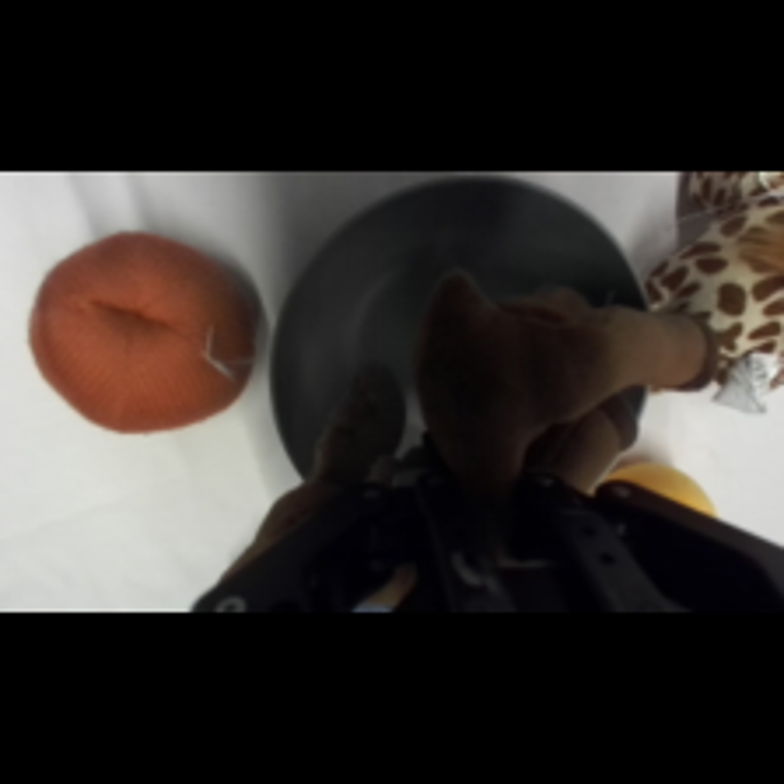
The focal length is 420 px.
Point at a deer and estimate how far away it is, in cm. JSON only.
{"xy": [526, 376], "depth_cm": 12.0}
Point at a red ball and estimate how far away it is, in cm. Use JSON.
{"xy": [145, 330], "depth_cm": 16.6}
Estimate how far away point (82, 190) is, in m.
0.205
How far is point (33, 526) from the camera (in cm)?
25.7
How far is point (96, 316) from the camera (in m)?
0.163
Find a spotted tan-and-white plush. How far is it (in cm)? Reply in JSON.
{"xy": [733, 264], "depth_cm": 18.8}
